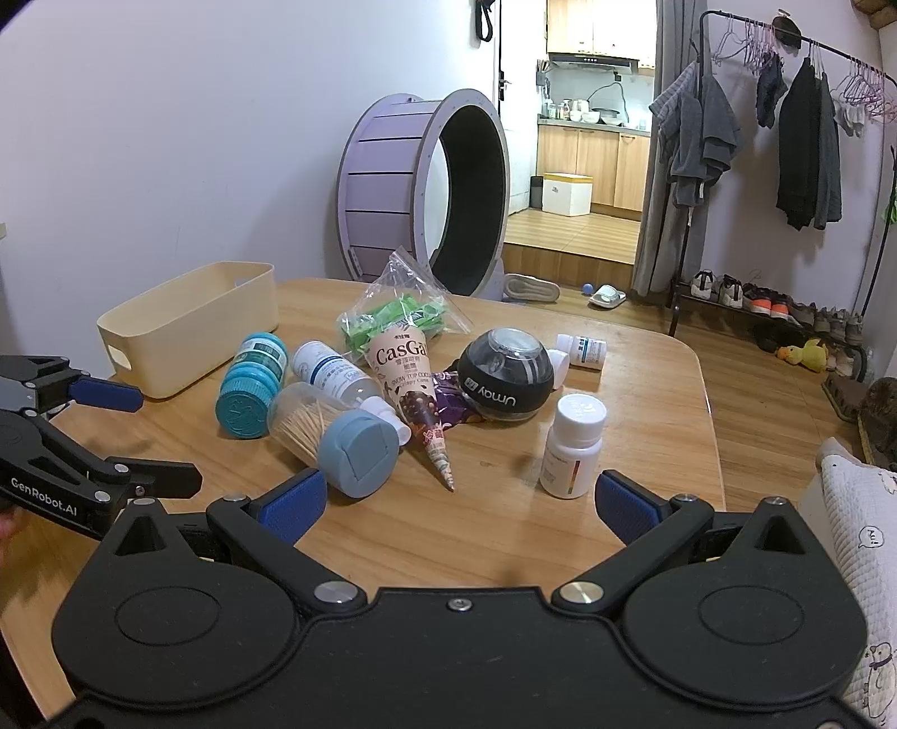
Between the beige bin and the white bottle near (574, 441), the object deeper in the scene is the beige bin.
In reality, the white bottle near (574, 441) is 32 millimetres wide.
Along the camera's viewing axis, the lilac slatted wheel is 1112 millimetres out.
